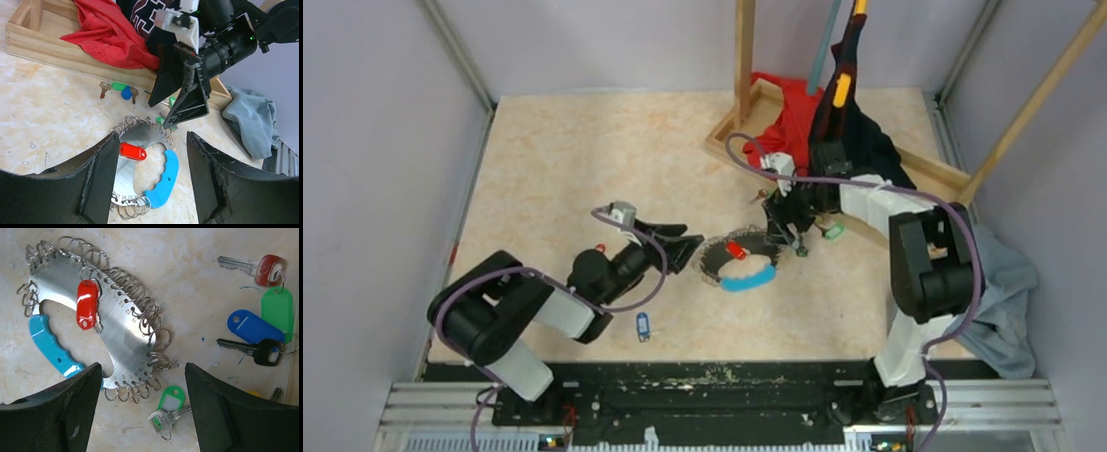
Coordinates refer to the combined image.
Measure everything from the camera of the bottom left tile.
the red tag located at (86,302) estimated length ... 4.8 cm
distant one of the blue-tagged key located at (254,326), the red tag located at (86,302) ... the red tag
